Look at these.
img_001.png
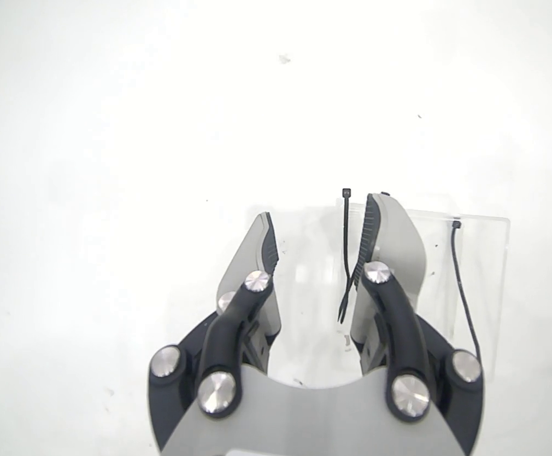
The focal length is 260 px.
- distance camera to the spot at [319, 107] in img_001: 7.1 in
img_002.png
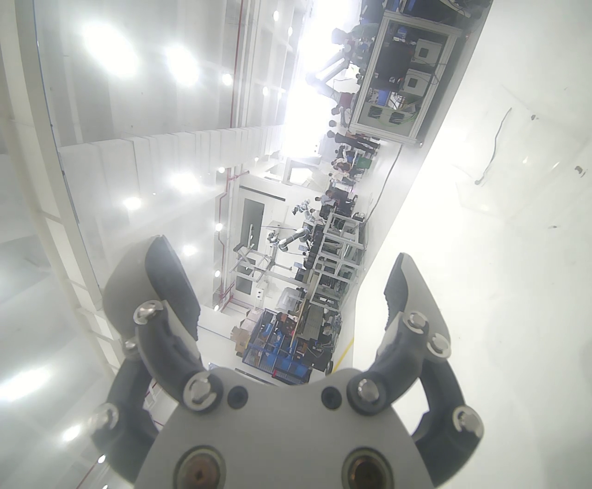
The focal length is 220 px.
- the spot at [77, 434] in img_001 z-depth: 8.8 in
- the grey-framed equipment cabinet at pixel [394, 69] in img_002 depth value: 96.6 in
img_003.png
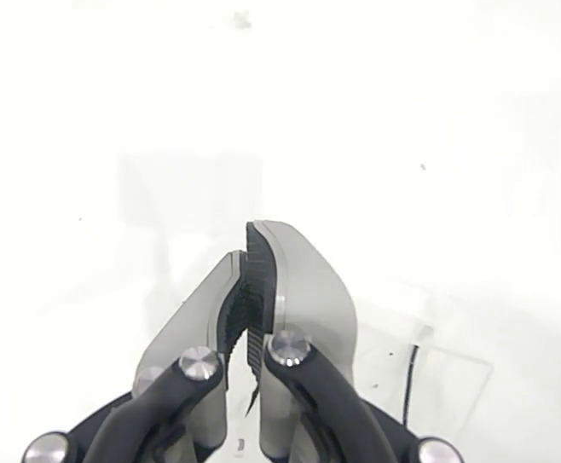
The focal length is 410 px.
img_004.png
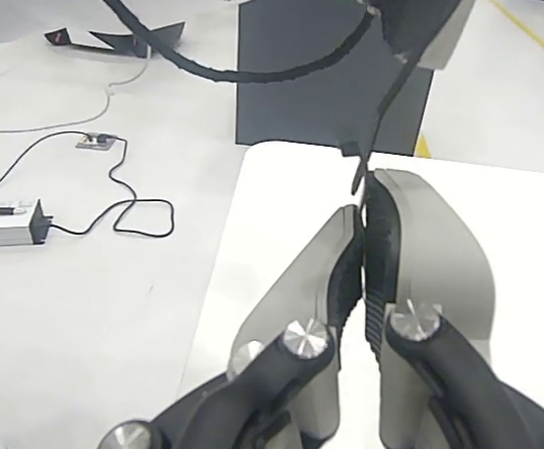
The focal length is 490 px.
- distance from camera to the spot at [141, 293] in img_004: 56.6 in
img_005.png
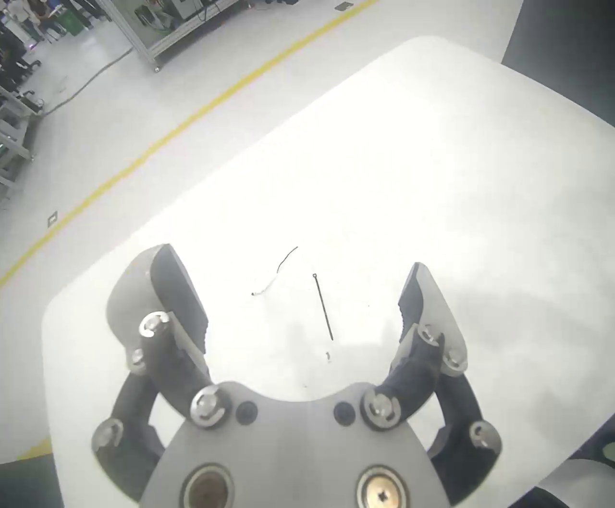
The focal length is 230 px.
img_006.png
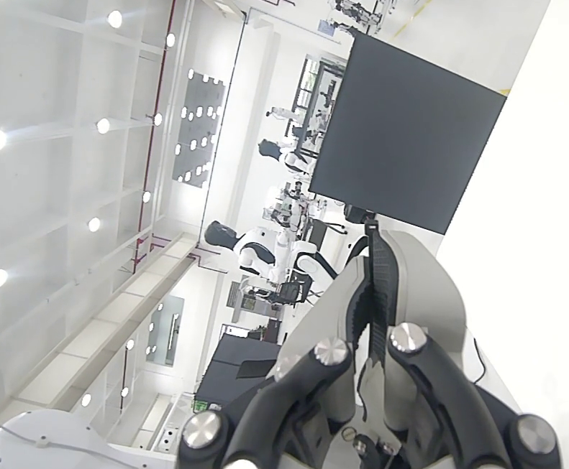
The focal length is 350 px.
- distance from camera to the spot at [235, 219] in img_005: 15.4 in
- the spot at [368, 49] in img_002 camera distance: 101.8 in
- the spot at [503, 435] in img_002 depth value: 5.1 in
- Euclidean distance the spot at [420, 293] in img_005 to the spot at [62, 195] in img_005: 112.1 in
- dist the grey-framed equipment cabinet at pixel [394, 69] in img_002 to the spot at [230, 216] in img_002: 185.9 in
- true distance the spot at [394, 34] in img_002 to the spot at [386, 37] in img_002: 3.4 in
